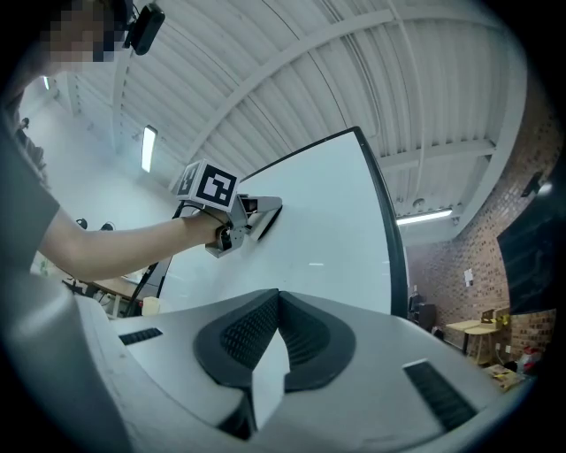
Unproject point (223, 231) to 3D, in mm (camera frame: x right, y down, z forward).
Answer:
(-113, 5, 245)

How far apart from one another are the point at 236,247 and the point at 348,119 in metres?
1.63

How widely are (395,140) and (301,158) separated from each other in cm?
164.6

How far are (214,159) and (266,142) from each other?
0.94 m

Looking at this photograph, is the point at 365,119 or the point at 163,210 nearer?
the point at 365,119

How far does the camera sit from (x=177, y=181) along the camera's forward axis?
2.49 m

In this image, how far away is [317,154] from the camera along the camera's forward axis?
365 millimetres

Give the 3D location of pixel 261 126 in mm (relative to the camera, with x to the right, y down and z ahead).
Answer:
(-240, -1181, 1313)

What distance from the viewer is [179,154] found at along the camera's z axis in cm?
178.5

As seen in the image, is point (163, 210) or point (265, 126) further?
point (163, 210)

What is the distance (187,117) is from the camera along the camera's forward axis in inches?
47.69

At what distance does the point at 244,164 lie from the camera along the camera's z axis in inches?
73.79

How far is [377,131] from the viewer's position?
1.10 m

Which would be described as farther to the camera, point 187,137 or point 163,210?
point 163,210

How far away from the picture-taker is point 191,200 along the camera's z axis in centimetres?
17.0

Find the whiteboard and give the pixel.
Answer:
(336, 222)

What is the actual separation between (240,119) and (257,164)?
0.68 metres

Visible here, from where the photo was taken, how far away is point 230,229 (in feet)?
0.78
